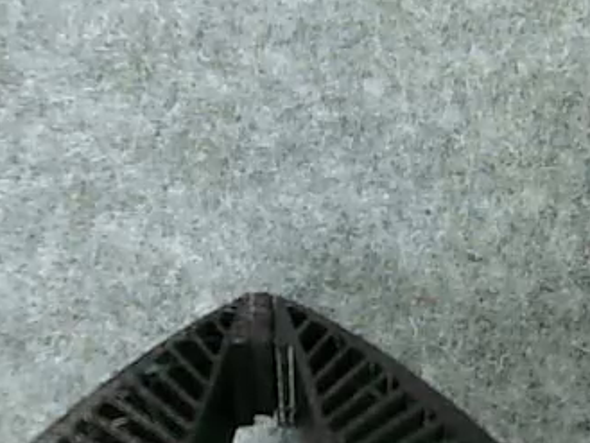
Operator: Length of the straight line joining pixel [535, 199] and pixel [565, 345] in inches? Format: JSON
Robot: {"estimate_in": 1.0}
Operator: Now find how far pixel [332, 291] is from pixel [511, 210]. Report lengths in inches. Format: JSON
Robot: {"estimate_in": 1.3}
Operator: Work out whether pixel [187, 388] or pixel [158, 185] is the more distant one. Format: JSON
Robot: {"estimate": "pixel [158, 185]"}
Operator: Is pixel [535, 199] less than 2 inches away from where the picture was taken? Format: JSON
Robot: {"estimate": false}
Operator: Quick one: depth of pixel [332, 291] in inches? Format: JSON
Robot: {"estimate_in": 5.5}
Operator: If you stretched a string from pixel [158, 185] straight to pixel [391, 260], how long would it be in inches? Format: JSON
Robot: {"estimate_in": 1.7}
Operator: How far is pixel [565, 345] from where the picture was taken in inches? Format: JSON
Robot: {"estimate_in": 5.4}
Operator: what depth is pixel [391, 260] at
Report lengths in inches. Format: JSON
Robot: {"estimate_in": 5.5}
